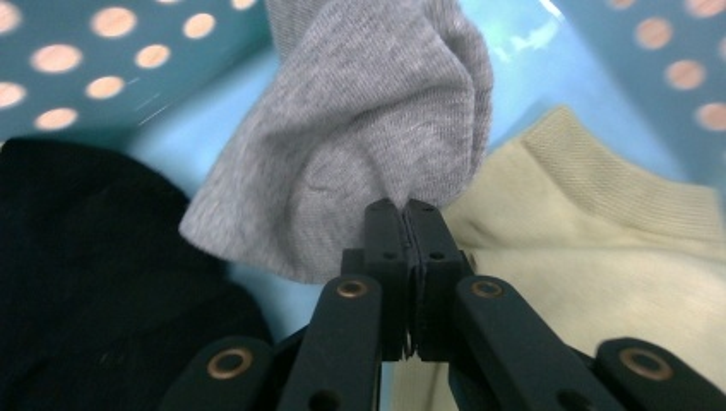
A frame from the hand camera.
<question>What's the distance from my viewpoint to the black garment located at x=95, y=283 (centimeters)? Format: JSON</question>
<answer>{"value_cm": 10.1}</answer>
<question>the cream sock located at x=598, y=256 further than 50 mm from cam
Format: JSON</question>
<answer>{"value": true}</answer>
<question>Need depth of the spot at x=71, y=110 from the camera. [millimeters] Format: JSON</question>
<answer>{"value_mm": 98}</answer>
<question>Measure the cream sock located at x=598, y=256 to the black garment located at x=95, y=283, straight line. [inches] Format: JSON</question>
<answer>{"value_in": 5.6}</answer>
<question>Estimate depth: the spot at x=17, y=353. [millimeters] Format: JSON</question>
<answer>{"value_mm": 98}</answer>
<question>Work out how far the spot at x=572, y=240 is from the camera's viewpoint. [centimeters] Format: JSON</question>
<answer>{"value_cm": 11.2}</answer>
